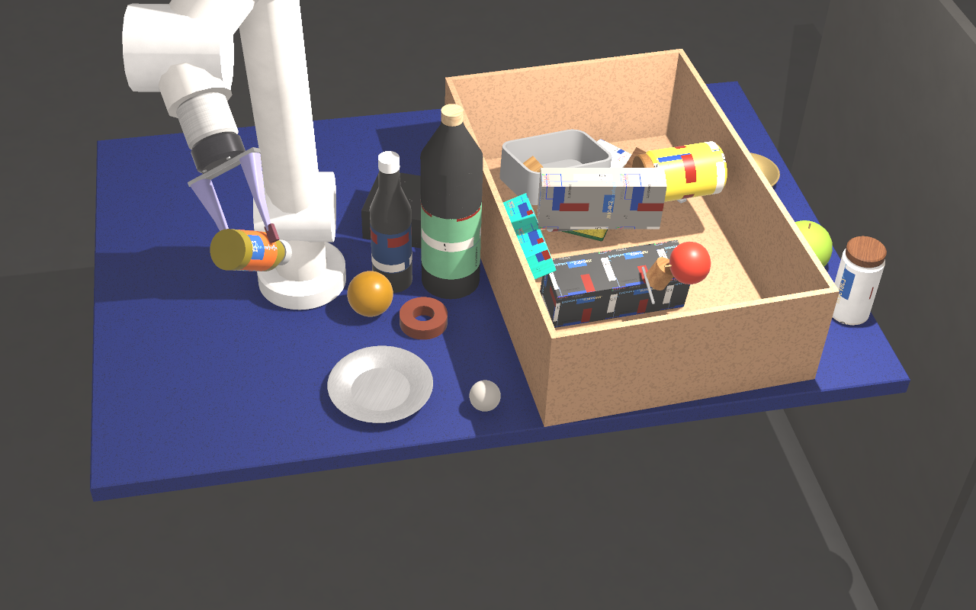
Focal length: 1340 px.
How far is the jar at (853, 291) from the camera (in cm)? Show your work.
True span ≈ 13.6 cm
Endpoints: (843, 323), (870, 237)
Span in pixels = √((870 − 843)² + (323 − 237)²) = 90 px
Distance from the camera = focal length × true span / span in pixels = 1340 × 13.6 / 90 = 202.5 cm
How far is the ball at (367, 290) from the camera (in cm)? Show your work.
True span ≈ 6.6 cm
Endpoints: (354, 277), (386, 310)
Span in pixels = √((386 − 354)² + (310 − 277)²) = 46 px
Distance from the camera = focal length × true span / span in pixels = 1340 × 6.6 / 46 = 192.3 cm
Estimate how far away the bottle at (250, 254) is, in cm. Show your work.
True span ≈ 4.4 cm
Endpoints: (250, 271), (251, 230)
Span in pixels = √((251 − 250)² + (271 − 230)²) = 41 px
Distance from the camera = focal length × true span / span in pixels = 1340 × 4.4 / 41 = 143.8 cm
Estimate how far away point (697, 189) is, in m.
2.016
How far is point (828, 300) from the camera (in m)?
1.794
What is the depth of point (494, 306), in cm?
199.6
